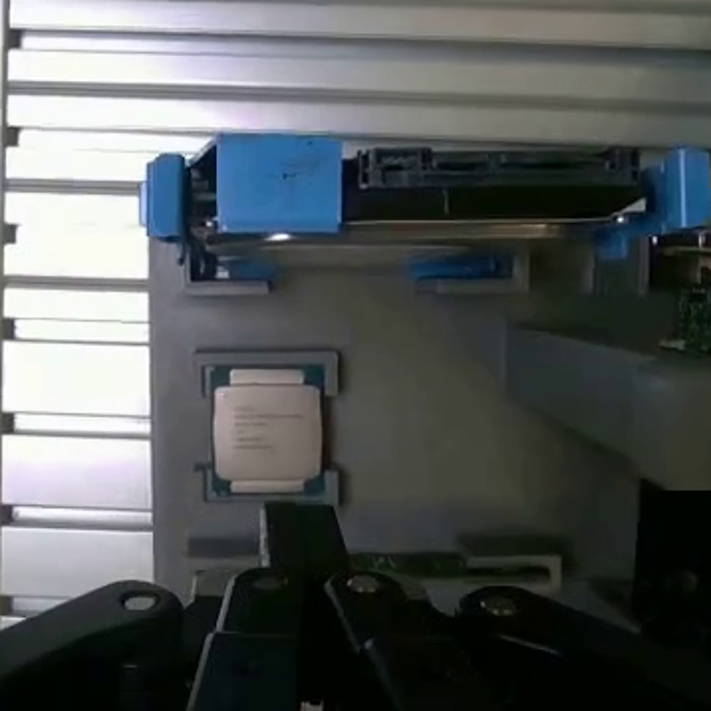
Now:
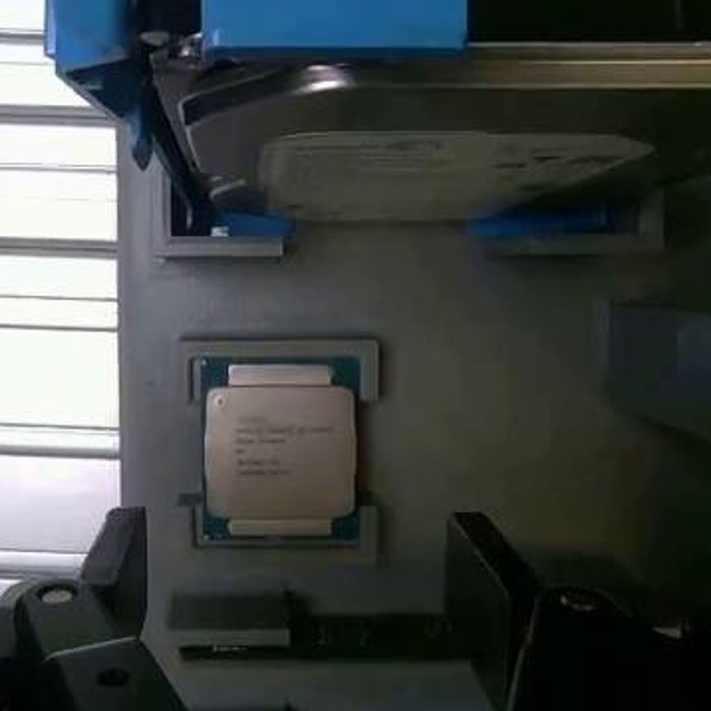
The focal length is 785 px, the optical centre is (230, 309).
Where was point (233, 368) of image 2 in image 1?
[233, 372]
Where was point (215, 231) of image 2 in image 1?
[219, 273]
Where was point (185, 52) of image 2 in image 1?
[208, 224]
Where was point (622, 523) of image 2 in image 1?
[517, 484]
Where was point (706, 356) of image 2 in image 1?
[552, 364]
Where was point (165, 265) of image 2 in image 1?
[185, 299]
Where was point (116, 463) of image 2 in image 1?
[147, 443]
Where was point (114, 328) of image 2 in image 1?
[146, 343]
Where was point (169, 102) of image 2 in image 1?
[198, 232]
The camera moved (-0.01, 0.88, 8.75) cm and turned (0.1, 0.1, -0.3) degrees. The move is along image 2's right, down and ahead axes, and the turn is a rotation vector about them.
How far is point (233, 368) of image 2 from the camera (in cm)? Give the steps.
Match in image 1: (233, 372)
Lens distortion: small
With the camera's turn undone = (233, 372) rotated by (-0.1, -0.1, 0.3) degrees = (231, 373)
Parallax in y = 373 - 368 = 5 px, too small to triangulate
Estimated depth ~ 22.2 cm
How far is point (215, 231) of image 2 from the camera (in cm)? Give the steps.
Match in image 1: (219, 273)
Lens distortion: small
With the camera's turn undone = (219, 273) rotated by (-0.1, -0.1, 0.3) degrees = (218, 274)
Parallax in y = 274 - 231 = 43 px
Pixels from centre = 274 - 309 = -35 px
Depth = (focal length * move down - pixels from centre * move ahead) / parallax = (785 * 0.88 - (-35) * 8.75) / 43 = (690.8 - (-306.25)) / 43 = 997.05 / 43 = 23.2 cm
